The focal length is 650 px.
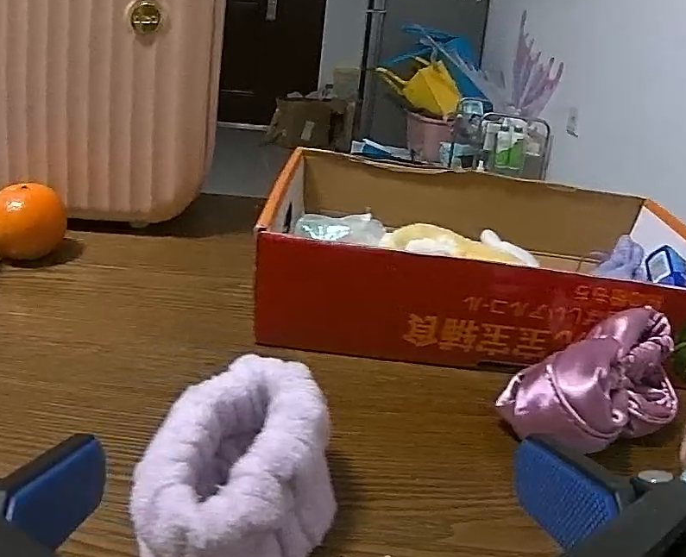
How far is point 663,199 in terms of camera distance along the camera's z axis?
135.8cm

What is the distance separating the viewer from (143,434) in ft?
0.940

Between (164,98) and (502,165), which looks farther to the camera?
(502,165)

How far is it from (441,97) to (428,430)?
96.16 inches

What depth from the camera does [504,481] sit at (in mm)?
287

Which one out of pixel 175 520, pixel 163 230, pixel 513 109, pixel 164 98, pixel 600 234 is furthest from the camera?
pixel 513 109

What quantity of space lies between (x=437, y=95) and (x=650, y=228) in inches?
85.83

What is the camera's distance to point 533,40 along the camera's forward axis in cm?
224.4

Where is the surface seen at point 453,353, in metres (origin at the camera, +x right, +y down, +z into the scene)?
(0.065, 0.044, 0.372)

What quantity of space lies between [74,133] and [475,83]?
2.098 metres

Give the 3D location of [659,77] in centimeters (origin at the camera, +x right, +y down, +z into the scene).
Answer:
(76.7, -48.3, 137.2)

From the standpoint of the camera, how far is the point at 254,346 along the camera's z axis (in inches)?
14.83

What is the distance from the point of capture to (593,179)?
1735 millimetres

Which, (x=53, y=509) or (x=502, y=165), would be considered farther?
(x=502, y=165)

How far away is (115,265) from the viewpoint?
454 mm

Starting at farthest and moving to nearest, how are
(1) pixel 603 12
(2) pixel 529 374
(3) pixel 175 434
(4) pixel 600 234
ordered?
(1) pixel 603 12
(4) pixel 600 234
(2) pixel 529 374
(3) pixel 175 434

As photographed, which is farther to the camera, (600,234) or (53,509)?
(600,234)

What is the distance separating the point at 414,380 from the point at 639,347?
129mm

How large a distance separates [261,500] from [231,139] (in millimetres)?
4319

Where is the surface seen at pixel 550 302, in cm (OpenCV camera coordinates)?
(11.9, 1.3, 35.5)

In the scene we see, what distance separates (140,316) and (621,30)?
64.35 inches

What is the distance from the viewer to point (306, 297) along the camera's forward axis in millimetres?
362

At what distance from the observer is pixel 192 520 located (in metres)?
0.184
